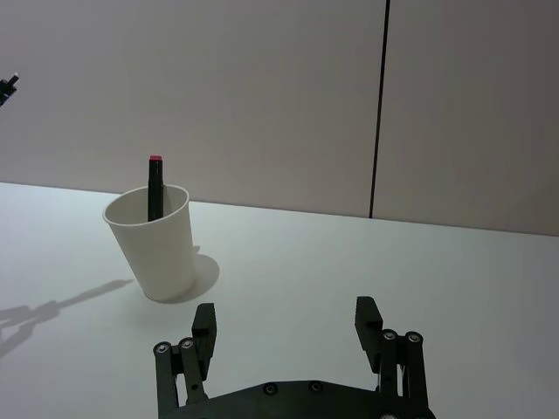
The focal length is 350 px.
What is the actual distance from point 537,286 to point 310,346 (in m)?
0.278

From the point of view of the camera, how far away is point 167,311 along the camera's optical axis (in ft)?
1.271

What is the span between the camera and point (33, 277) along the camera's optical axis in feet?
1.476

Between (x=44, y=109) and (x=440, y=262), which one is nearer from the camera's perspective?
(x=440, y=262)

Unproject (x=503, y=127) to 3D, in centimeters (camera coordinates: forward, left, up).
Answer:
(41.5, -27.4, 10.0)

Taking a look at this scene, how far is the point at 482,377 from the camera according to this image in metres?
0.307

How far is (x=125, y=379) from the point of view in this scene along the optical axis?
31.8 centimetres

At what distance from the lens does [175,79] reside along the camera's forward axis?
19.72 inches

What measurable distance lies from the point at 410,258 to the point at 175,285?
0.970 feet

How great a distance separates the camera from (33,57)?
540mm

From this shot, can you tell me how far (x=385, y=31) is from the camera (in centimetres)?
40.4

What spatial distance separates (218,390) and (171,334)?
0.280 ft

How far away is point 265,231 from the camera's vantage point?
0.514 metres

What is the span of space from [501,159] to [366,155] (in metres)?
0.168

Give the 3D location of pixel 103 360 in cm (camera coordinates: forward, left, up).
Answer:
(33.7, 17.3, -14.9)

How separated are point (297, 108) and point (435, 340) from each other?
12.96 inches

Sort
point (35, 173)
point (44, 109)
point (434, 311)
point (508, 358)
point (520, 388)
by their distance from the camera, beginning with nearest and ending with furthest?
point (520, 388) → point (508, 358) → point (434, 311) → point (44, 109) → point (35, 173)

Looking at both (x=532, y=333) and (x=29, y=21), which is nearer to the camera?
(x=532, y=333)

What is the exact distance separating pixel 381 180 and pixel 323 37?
208 mm

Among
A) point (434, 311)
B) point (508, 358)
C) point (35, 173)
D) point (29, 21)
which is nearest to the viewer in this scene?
point (508, 358)

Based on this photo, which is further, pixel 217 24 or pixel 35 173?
pixel 35 173

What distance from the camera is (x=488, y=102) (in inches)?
15.95

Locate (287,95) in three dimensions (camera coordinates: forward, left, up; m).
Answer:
(0.470, -0.013, 0.157)
